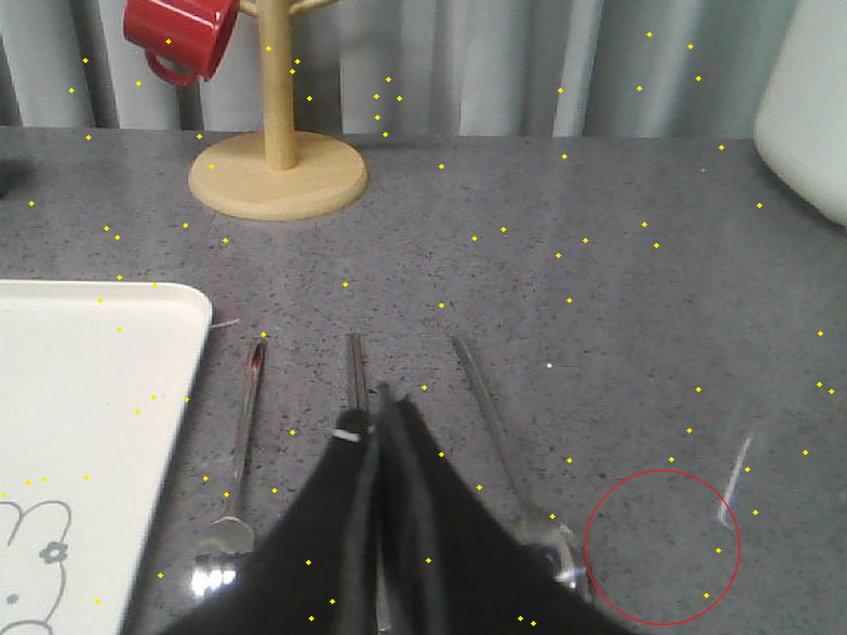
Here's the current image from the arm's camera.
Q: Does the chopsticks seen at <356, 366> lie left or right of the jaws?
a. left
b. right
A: a.
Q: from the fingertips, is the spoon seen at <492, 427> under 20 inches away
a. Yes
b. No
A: a.
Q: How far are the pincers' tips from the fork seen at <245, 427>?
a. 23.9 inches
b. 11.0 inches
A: b.
